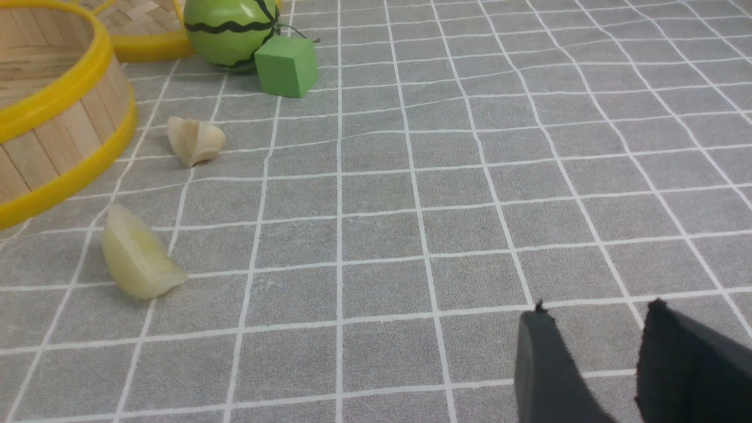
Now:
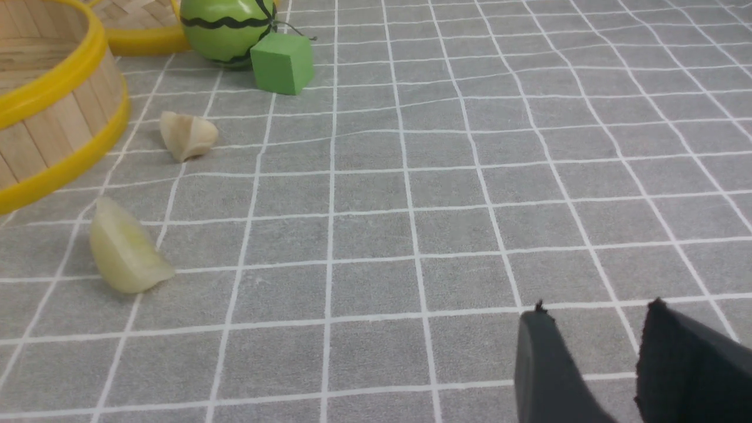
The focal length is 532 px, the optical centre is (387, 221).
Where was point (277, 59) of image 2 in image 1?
[281, 62]
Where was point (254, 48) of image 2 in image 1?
[258, 52]
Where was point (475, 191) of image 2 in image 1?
[482, 189]
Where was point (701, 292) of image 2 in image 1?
[714, 286]
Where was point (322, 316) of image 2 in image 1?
[334, 317]
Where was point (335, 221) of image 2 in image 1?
[343, 223]
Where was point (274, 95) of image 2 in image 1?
[279, 98]
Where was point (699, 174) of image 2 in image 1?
[708, 168]
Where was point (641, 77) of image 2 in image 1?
[646, 71]
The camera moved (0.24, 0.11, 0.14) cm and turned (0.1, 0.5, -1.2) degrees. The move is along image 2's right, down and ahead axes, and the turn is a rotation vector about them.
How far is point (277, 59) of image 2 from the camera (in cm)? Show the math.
Match in image 1: (281, 62)
Lens distortion: small
With the camera's turn undone = (281, 62) rotated by (-0.1, -0.5, 1.2) degrees = (280, 60)
Shift in x = 280 − 277 = 3 px, too small to triangulate
Depth by eye ≈ 40.4 cm
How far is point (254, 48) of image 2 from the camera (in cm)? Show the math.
Match in image 1: (258, 52)
Lens distortion: small
With the camera's turn undone = (258, 52) rotated by (-0.1, -0.5, 1.2) degrees = (257, 50)
Shift in x = 257 − 254 = 3 px, too small to triangulate
Depth by eye ≈ 40.8 cm
